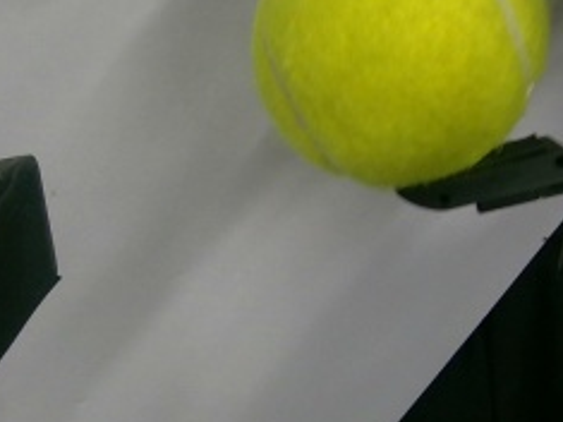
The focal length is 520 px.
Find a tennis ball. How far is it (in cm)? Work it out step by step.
Pixel: (403, 17)
Opposite edges: (252, 52), (545, 52)
Span in pixels = 545 - 252 = 293 px
Real span ≈ 6.2 cm
Depth = focal length × real span / span in pixels = 520 × 6.2 / 293 = 11.0 cm
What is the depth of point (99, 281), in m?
0.20
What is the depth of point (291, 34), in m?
0.11
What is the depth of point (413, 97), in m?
0.10
